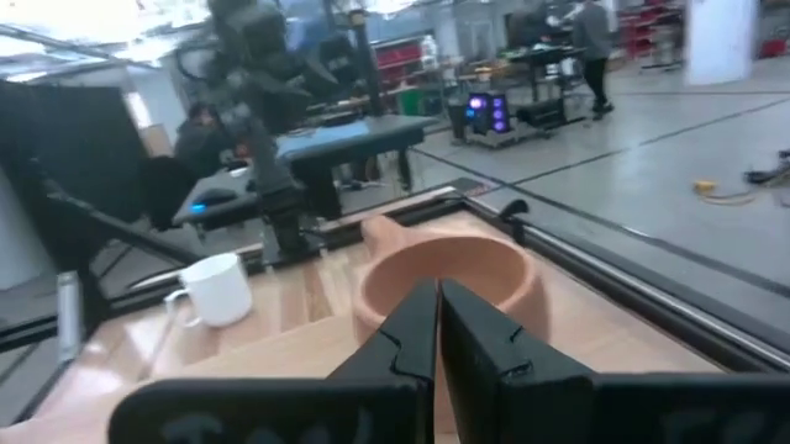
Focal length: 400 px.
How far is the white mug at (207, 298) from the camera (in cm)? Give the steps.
True size ≈ 10.0 cm
Opposite edges: (196, 263), (217, 326)
Size in the image = √((217 − 196)² + (326 − 263)²) = 66 px
Depth = focal length × true size ÷ size in the image = 400 × 10.0 ÷ 66 = 60.6 cm
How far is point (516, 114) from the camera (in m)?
3.914
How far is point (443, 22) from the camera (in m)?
4.600
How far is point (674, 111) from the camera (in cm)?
394.1
